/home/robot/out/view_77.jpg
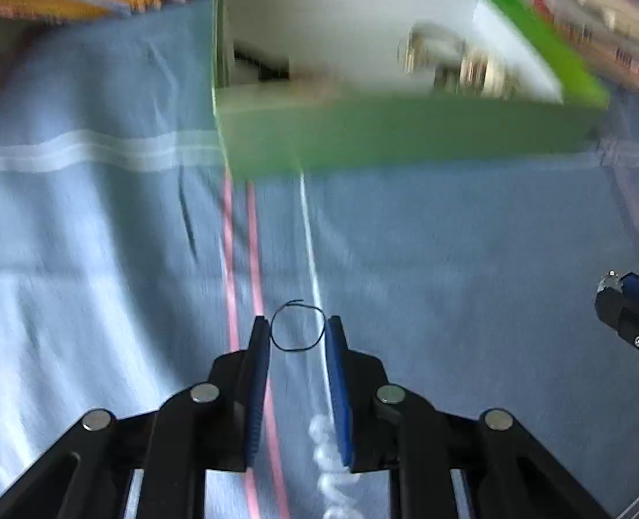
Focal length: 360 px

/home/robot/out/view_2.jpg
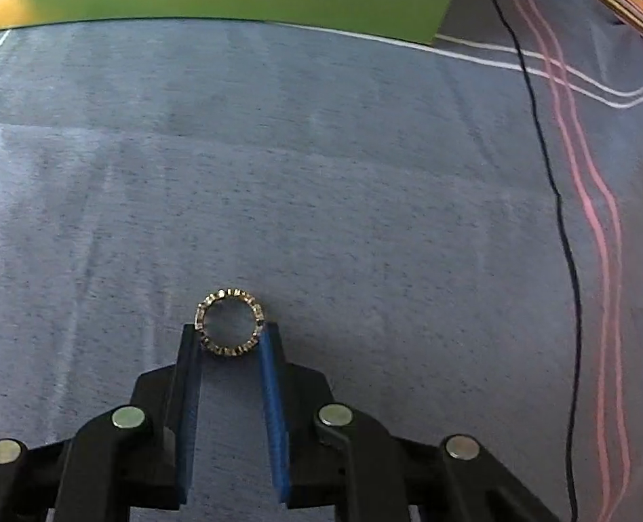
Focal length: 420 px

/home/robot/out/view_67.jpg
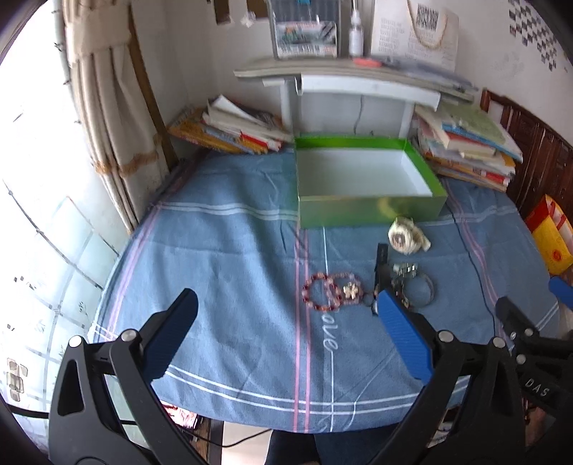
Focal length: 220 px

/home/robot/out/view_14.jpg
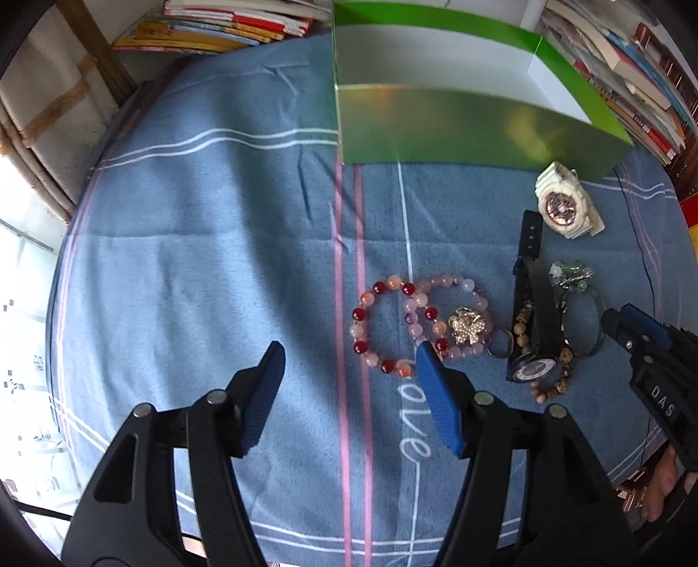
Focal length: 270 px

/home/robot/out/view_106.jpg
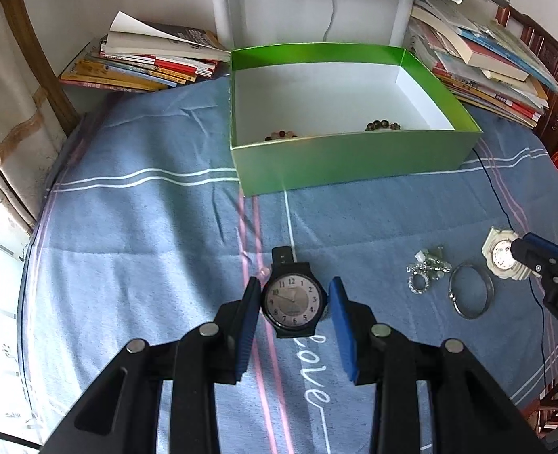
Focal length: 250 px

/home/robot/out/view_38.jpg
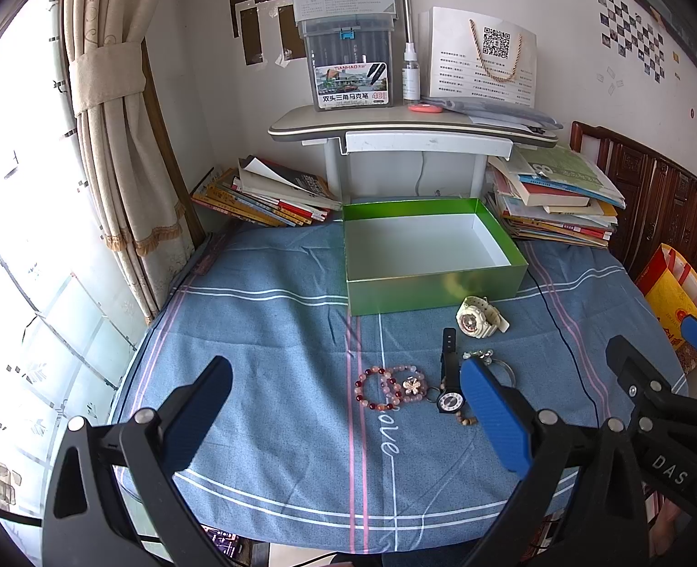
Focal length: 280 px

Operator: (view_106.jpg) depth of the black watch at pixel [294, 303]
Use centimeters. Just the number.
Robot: 11.8
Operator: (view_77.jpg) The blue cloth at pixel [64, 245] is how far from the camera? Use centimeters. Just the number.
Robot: 18.4
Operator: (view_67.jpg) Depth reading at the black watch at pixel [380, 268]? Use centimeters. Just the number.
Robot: 30.2
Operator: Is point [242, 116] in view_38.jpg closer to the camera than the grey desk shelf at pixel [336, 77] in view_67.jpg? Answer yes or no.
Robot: no
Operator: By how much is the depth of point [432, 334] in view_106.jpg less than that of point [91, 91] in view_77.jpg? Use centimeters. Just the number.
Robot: 5.2
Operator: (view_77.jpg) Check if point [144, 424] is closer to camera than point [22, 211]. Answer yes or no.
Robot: yes
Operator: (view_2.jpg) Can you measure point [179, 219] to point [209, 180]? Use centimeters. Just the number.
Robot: 1.9
